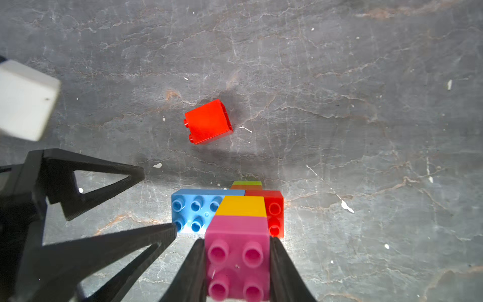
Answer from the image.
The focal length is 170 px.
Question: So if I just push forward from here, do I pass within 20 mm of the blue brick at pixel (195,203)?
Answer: No.

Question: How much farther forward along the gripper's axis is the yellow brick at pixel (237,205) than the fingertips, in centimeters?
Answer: Roughly 2 cm ahead of the tips.

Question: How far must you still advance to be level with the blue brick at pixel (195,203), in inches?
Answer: 2 in more.

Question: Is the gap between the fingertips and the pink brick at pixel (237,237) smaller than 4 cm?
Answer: Yes.

